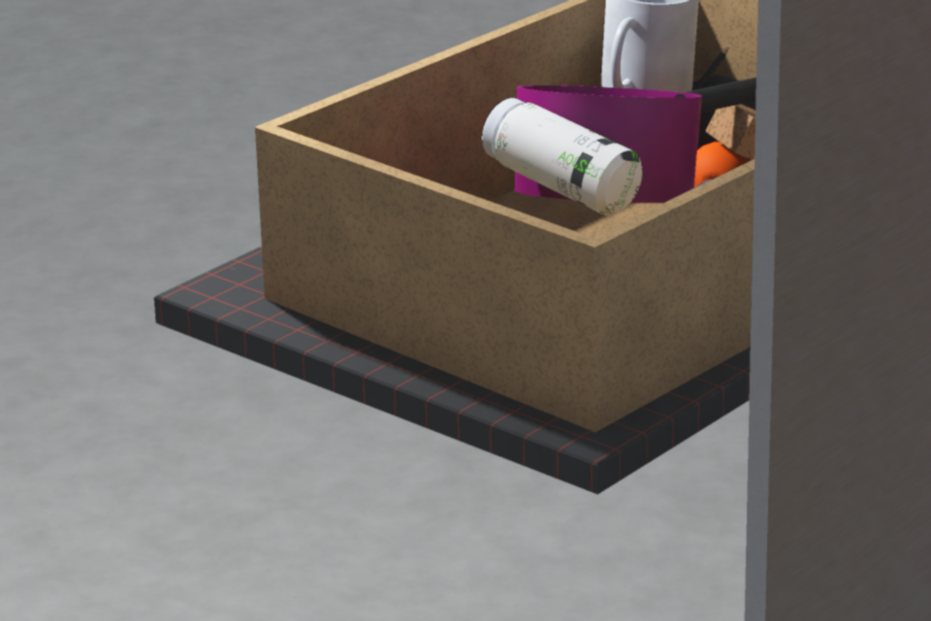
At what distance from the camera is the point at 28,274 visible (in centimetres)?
470.2

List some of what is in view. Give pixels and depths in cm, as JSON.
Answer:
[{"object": "jar", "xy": [562, 156], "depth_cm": 259.2}]

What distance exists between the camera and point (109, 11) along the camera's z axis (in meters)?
5.786

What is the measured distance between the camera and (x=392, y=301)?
2612 mm

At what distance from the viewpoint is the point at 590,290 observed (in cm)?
243.5

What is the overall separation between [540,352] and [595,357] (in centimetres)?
6.2

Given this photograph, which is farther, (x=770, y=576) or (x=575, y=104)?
(x=575, y=104)

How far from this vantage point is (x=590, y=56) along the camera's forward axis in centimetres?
297.0

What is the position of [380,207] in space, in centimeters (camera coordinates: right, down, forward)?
(-7.4, -9.0, 258.1)

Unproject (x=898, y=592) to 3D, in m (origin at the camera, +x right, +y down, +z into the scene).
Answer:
(0.367, 0.239, 2.523)

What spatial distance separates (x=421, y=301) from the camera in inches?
101.79

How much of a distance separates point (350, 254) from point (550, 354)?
23.6 centimetres

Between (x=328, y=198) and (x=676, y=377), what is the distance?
0.348 metres

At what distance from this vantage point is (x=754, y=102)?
2911 mm

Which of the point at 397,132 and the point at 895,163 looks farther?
the point at 397,132

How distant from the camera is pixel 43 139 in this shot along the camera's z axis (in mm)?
5204

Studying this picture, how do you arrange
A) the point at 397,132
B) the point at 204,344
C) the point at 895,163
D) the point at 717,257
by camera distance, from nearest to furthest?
the point at 895,163 < the point at 717,257 < the point at 397,132 < the point at 204,344

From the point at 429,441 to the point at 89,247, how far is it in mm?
876
